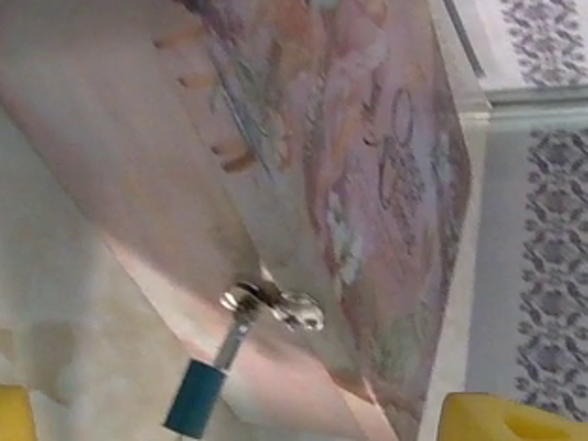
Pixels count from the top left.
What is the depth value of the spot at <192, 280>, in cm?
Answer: Maybe 27.4cm.
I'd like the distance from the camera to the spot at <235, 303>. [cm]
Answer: 26.6cm.
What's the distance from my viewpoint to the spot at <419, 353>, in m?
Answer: 0.345m.
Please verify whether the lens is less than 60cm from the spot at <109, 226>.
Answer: yep
